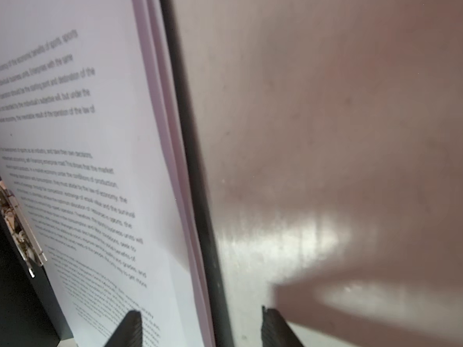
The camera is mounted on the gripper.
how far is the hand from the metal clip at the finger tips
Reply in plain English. The metal clip is 20.3 centimetres away.
